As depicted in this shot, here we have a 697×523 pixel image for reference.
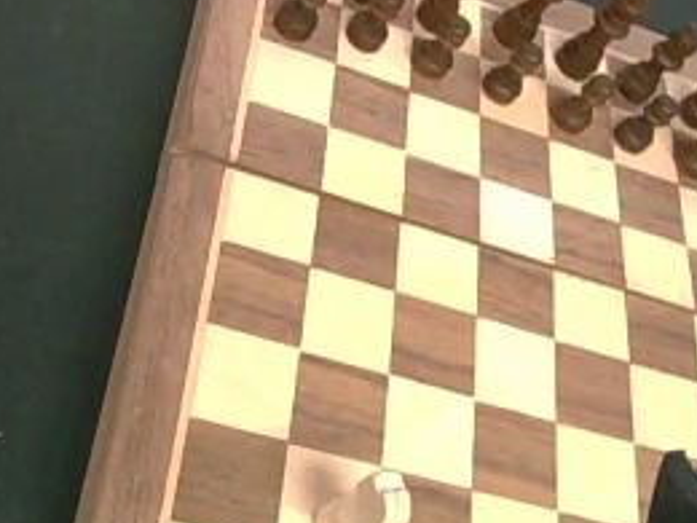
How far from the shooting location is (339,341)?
1.105 feet

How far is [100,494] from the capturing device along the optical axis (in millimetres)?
287

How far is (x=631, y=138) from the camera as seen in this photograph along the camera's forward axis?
427 mm

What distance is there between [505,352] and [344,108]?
10.3 centimetres

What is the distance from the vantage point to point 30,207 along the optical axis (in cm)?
34.0

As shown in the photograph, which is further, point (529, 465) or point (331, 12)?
point (331, 12)

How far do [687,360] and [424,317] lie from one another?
0.350 feet

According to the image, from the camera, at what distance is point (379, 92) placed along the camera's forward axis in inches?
15.39

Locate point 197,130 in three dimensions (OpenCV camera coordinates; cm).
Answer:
(-5.1, -4.4, 34.9)

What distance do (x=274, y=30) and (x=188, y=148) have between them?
6.7cm

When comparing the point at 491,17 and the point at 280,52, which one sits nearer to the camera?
the point at 280,52

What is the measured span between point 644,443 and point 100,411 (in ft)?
0.599

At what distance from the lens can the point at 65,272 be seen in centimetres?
33.6

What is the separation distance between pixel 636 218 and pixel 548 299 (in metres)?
0.063

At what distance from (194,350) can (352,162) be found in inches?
3.75

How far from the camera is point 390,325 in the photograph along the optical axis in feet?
1.141

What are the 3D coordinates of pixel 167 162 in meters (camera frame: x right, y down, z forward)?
(-0.060, -0.033, 0.343)

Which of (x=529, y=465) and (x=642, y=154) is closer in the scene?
(x=529, y=465)

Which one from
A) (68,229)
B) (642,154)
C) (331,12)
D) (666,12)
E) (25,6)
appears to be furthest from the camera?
(666,12)

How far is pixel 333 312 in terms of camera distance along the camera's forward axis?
13.42 inches

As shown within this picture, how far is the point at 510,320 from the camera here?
0.369 meters

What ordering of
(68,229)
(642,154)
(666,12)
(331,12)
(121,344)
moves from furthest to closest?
(666,12), (642,154), (331,12), (68,229), (121,344)

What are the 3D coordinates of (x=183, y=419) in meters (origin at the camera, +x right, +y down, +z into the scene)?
(-0.048, 0.045, 0.305)
